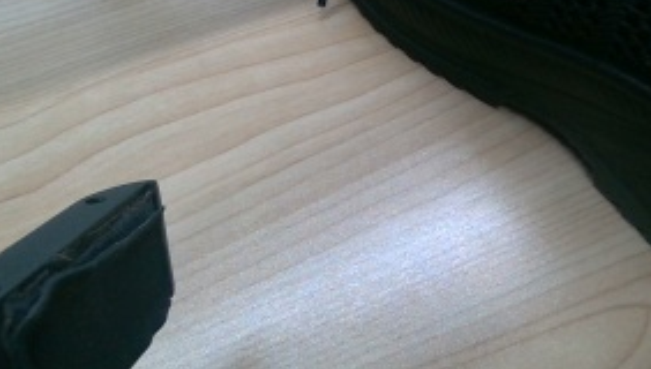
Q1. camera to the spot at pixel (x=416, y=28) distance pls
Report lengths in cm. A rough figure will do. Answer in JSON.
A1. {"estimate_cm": 16}

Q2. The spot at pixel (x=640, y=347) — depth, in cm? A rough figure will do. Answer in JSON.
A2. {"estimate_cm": 12}

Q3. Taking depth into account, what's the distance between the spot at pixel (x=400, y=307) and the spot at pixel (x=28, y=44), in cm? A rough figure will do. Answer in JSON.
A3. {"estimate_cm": 16}

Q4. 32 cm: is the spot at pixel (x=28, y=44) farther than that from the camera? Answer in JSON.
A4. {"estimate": false}

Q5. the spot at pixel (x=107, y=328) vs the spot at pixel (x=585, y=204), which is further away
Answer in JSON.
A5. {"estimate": "spot at pixel (x=585, y=204)"}

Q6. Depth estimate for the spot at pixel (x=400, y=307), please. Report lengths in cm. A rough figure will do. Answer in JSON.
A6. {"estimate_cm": 13}

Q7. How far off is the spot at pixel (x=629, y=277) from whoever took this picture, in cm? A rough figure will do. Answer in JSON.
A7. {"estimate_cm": 13}

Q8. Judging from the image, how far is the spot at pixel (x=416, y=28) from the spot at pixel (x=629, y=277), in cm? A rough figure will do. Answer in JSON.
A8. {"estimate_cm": 10}

